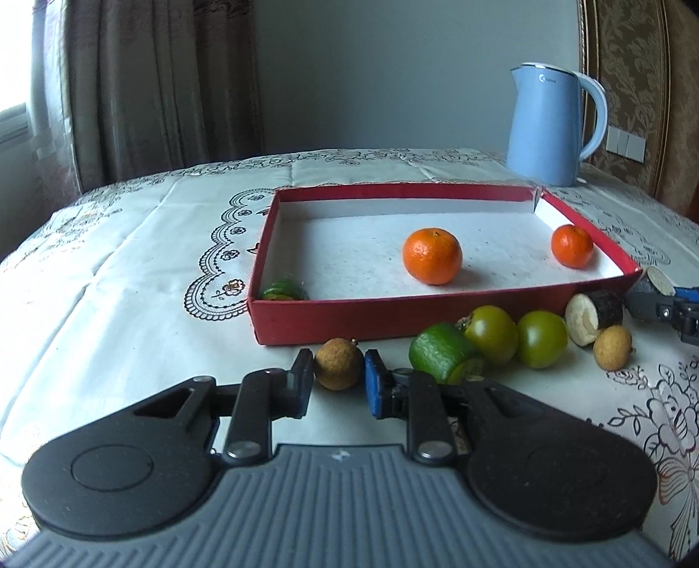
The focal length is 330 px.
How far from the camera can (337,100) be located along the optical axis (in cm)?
112.2

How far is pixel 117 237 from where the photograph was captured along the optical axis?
33.2 cm

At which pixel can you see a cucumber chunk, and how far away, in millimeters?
(444,357), 143 millimeters

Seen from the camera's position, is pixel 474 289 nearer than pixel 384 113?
Yes

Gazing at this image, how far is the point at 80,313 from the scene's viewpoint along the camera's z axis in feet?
0.694

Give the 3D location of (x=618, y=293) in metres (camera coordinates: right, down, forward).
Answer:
(0.217, 0.012, 0.186)

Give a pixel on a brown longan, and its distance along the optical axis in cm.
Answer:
(337,364), 14.5 cm

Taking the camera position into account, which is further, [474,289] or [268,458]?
[474,289]

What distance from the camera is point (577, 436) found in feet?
0.176

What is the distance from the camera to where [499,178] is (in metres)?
0.488

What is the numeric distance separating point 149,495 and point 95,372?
0.175m

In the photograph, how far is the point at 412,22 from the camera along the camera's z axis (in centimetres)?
89.8

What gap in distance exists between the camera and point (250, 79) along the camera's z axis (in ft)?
3.648

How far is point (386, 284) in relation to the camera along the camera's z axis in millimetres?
237

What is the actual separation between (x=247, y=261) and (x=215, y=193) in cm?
22.0

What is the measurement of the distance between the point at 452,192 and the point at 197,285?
274 millimetres

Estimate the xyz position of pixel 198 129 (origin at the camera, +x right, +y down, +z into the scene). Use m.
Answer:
(-0.448, -0.470, 0.885)

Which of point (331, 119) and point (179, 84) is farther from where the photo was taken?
point (331, 119)

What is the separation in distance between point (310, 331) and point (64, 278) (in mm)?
291

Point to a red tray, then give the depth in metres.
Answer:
(437, 313), 0.179 metres
